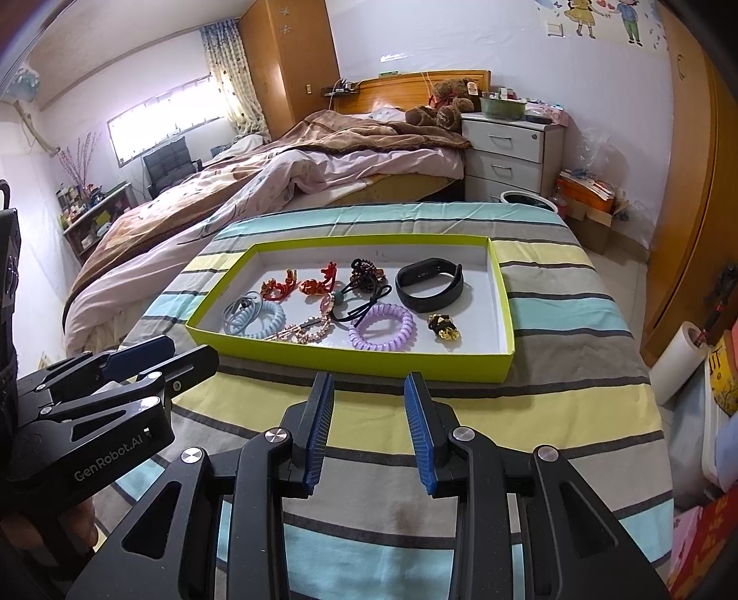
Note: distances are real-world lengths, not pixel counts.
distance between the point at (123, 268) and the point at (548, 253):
916 mm.
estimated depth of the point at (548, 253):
281 mm.
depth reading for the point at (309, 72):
1759 mm.
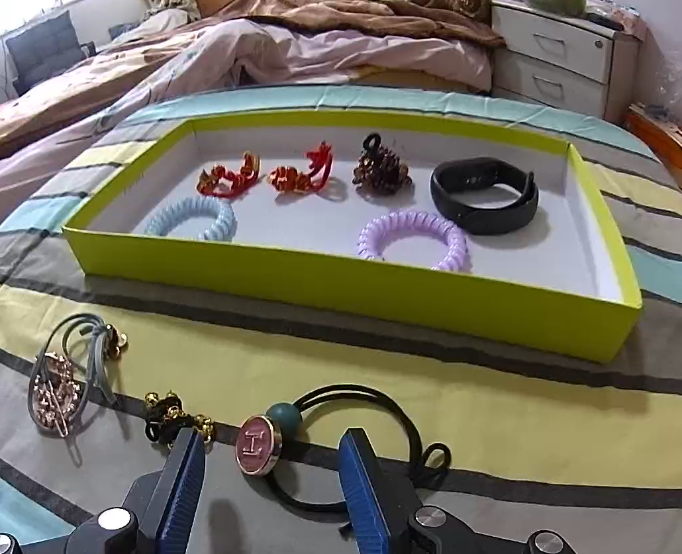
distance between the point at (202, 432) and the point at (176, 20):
2808 mm.
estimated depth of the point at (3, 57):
1668 mm.
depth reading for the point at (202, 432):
131 mm.
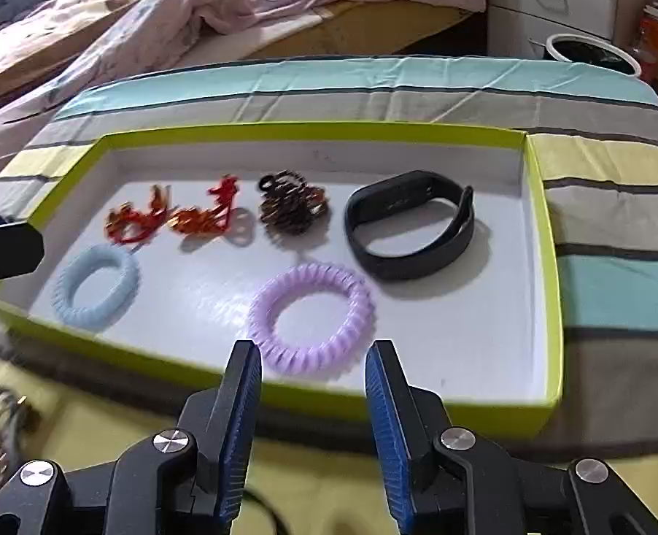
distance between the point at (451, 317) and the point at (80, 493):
156 mm.
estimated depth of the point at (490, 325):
181 mm.
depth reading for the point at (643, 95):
279 mm.
